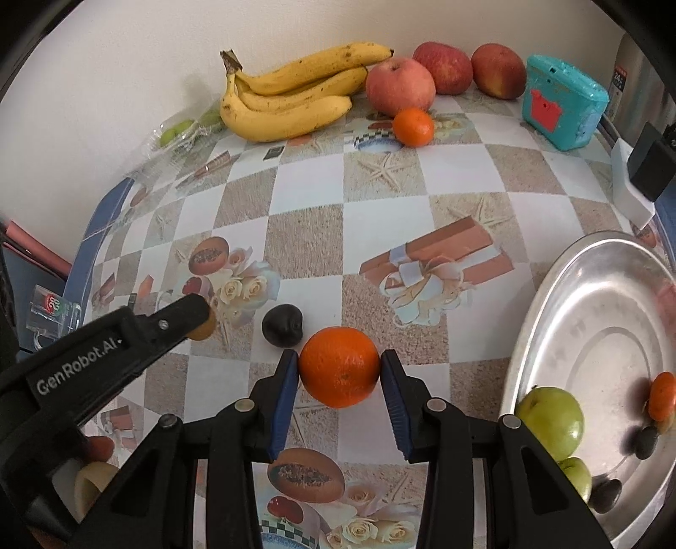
<question>What is the Euclidean distance between pixel column 459, row 246 and pixel column 239, row 126 in inches?</question>
<answer>10.6 inches</answer>
<question>Out of pixel column 459, row 246 and pixel column 322, row 238, which is closer in?</question>
<answer>pixel column 459, row 246</answer>
<question>Distance of pixel column 491, row 282 from the lens in inches?</question>
<answer>5.7 inches</answer>
<question>Give me the range from the camera to pixel column 200, row 268. Answer in inches.</question>
<answer>8.6 inches</answer>
<question>Taking 10 inches as the threshold, is pixel column 368, row 302 beyond it from the camera?</question>
<answer>no</answer>
<question>How far into the scene is pixel column 239, row 126, counting from the camera in inches?</question>
<answer>9.6 inches</answer>
<question>If you measured straight from pixel column 322, row 238 to pixel column 200, row 268 with a ruler, what would you get in inches?</question>
<answer>4.8 inches</answer>
<question>So how far away from us is pixel column 344, row 193 in this picture in inches?</question>
<answer>7.8 inches</answer>
